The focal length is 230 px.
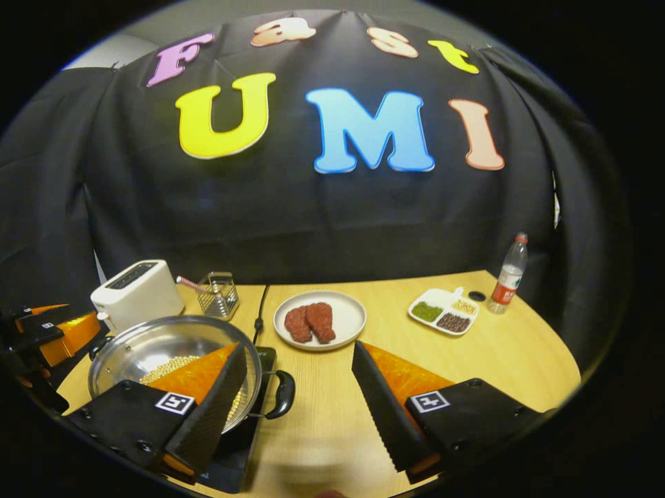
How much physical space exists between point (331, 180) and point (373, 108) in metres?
0.29

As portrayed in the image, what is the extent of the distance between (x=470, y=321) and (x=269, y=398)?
1.496 feet

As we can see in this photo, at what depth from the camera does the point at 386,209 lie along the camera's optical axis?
63.8 cm

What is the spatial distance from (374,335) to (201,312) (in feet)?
1.43

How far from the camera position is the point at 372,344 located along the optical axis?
415 mm

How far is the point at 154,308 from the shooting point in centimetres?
37.5

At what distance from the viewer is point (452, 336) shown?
403 mm

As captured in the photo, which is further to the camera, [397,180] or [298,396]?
[397,180]

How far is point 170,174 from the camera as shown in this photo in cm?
53.5

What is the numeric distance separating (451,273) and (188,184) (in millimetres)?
946

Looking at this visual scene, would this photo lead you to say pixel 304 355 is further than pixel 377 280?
No

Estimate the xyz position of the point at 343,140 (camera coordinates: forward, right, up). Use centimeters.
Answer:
(56.3, 4.3, 34.6)

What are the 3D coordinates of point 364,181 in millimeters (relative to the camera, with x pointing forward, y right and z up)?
(608, 97, 218)

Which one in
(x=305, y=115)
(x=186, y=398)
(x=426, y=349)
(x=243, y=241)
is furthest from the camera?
(x=243, y=241)

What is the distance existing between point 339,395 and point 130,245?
33.59 inches

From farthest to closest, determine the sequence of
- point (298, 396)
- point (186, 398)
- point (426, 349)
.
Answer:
point (426, 349) > point (298, 396) > point (186, 398)

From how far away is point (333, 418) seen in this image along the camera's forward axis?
24.5 centimetres

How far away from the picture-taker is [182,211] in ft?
1.93

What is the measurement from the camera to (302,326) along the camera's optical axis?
440mm

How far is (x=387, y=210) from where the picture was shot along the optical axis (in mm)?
639

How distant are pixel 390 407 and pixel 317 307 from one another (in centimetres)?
44.3

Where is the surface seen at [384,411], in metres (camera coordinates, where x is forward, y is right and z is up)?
(0.074, 0.028, -0.082)
